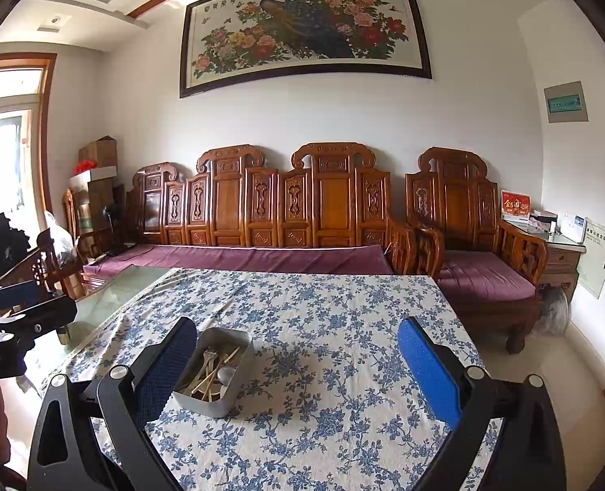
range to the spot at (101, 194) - 1.6m
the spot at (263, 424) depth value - 0.3m
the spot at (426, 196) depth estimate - 1.4m
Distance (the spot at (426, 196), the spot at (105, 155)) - 2.6m
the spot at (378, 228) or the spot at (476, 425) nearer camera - The spot at (476, 425)
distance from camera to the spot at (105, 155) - 1.6m
